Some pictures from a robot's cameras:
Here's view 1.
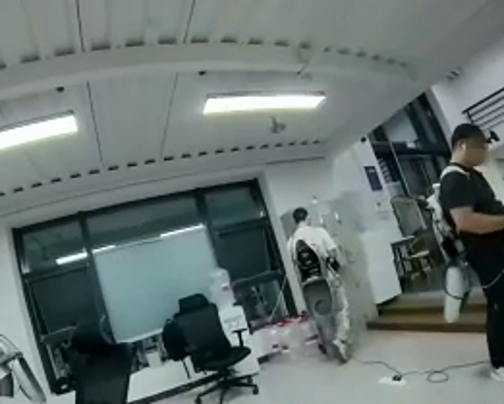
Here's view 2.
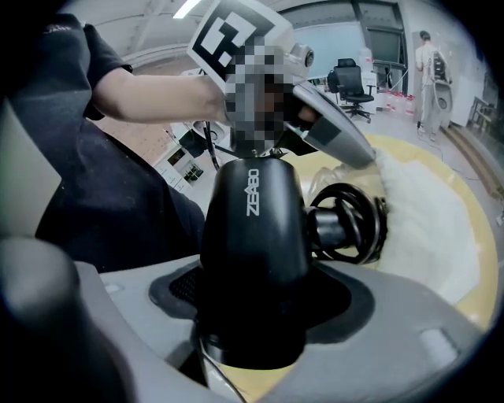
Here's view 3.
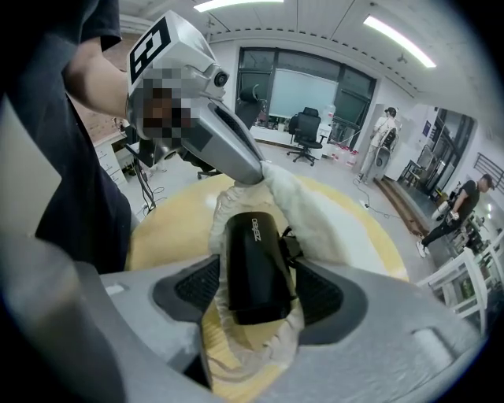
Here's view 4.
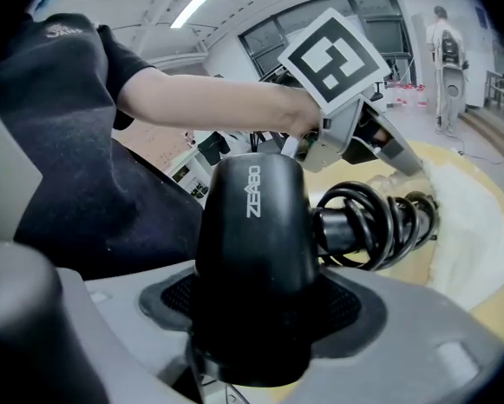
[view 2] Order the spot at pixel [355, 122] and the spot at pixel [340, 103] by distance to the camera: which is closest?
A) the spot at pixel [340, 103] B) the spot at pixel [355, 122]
B) the spot at pixel [355, 122]
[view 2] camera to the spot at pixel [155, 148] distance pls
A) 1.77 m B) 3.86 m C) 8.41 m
A) 1.77 m
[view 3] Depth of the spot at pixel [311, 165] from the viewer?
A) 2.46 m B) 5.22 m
A) 2.46 m
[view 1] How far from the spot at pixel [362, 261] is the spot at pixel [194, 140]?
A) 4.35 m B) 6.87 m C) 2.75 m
C) 2.75 m
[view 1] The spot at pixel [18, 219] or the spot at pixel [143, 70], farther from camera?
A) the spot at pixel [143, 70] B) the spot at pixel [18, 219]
B) the spot at pixel [18, 219]
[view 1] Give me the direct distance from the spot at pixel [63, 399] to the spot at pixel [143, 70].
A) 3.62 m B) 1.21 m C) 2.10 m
A) 3.62 m
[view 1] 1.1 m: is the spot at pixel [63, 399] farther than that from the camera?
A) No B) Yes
B) Yes
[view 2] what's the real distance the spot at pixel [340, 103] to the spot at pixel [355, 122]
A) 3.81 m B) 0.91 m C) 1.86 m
B) 0.91 m
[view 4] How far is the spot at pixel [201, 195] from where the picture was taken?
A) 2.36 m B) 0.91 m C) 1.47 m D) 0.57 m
A) 2.36 m
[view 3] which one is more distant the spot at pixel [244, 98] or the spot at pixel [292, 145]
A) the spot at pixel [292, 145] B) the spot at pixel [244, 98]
A) the spot at pixel [292, 145]
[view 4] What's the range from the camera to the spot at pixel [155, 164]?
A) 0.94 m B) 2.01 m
B) 2.01 m
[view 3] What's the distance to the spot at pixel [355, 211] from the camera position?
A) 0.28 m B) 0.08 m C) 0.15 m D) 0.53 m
A) 0.28 m
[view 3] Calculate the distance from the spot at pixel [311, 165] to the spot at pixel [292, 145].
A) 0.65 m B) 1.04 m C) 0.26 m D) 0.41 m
B) 1.04 m
